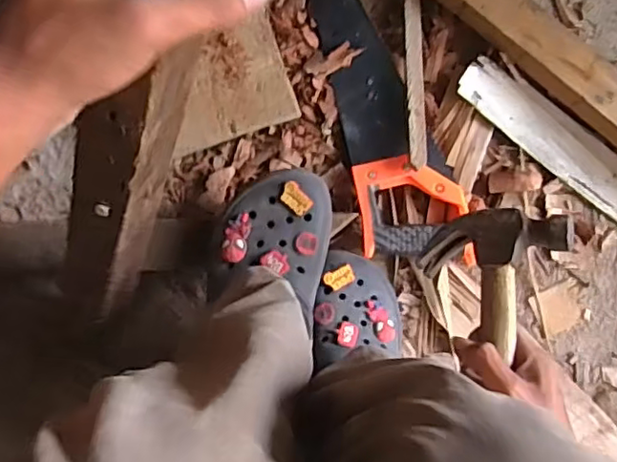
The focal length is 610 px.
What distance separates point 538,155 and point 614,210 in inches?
4.54

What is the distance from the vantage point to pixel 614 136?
2.120 feet

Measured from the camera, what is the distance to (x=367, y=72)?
2.176 feet

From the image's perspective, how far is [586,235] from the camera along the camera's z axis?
67.6 centimetres

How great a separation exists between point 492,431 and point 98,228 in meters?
0.313

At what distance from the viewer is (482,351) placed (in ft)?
1.418

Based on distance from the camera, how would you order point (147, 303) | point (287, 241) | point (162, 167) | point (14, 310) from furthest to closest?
1. point (14, 310)
2. point (147, 303)
3. point (287, 241)
4. point (162, 167)

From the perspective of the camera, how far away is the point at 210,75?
0.650 meters

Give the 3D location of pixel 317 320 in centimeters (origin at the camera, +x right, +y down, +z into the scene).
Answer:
(1.1, 8.6, 61.7)

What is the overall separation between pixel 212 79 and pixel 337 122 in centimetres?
13.9

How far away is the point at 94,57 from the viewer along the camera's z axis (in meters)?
0.256

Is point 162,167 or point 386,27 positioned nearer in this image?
point 162,167

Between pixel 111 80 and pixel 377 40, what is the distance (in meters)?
0.452

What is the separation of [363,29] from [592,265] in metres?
0.382

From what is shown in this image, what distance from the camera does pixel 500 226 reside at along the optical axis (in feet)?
1.594

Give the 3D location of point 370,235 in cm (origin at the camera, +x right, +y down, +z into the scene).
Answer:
(6.7, 0.3, 65.0)

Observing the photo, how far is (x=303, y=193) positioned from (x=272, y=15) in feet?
0.736

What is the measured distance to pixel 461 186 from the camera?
2.169ft

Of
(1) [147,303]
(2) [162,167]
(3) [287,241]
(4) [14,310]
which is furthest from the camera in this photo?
(4) [14,310]

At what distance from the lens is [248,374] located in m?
0.246

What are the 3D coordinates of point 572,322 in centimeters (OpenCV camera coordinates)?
(30.6, 10.6, 68.2)
